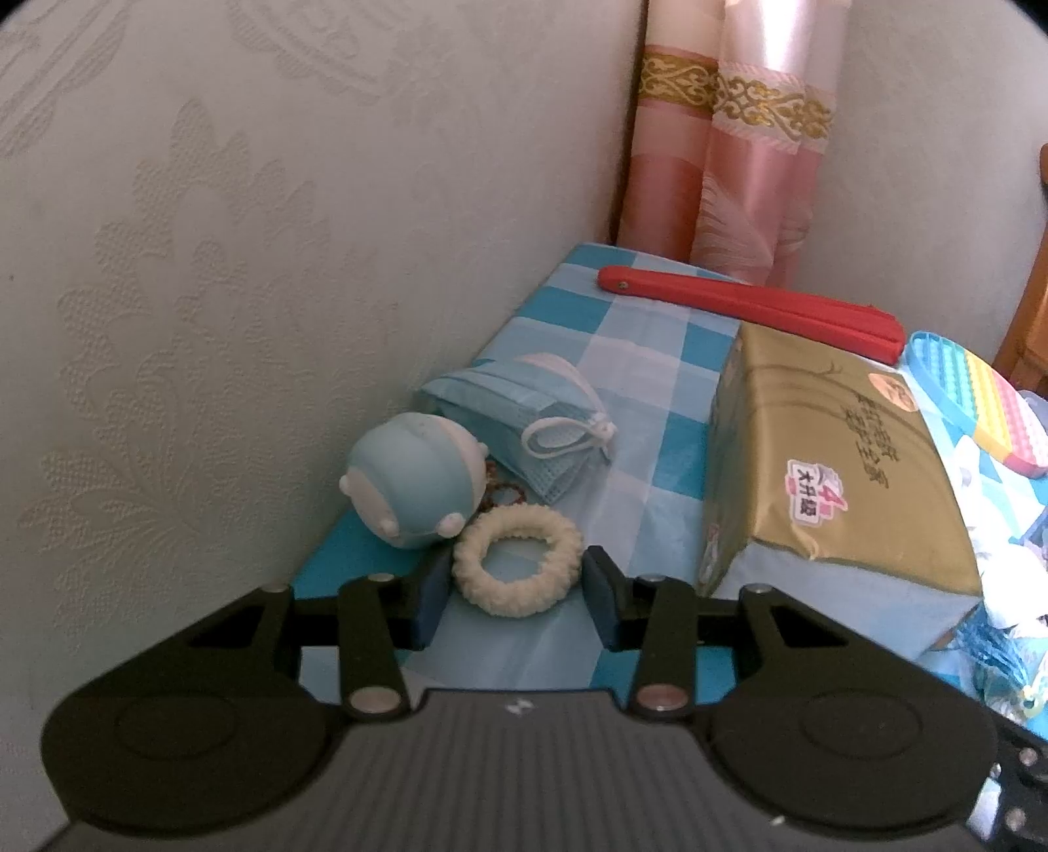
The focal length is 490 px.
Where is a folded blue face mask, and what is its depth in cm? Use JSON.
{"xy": [524, 419], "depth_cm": 17.5}
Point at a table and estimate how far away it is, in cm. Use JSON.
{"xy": [648, 419], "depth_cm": 24.8}
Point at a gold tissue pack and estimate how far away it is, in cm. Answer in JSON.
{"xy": [832, 472], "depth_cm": 13.2}
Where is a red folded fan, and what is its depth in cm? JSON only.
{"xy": [752, 311], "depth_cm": 34.8}
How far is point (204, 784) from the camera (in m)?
0.038
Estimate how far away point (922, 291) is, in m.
0.835
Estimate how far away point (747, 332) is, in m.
0.203
